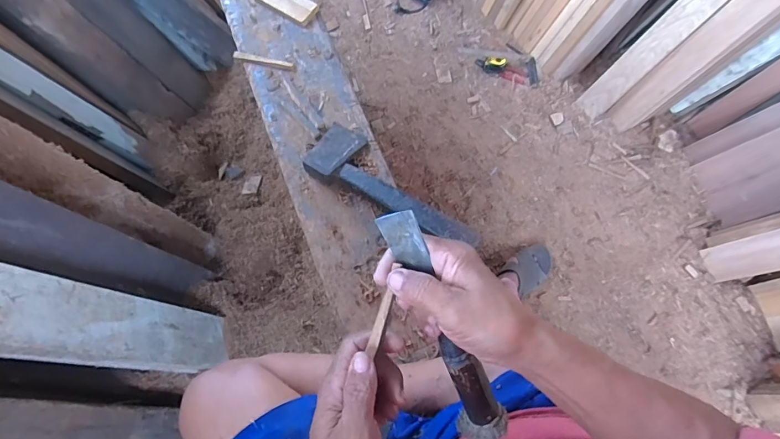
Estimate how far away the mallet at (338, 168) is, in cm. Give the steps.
Edges: (307, 151), (480, 238)
Real span ≈ 32.3 cm
Span in the image = sqrt((480 - 307)^2 + (238 - 151)^2) = 194 px
Focal length ≈ 420 px
Depth = focal length * real span / span in the image = 420 * 32.3 / 194 = 69.9 cm
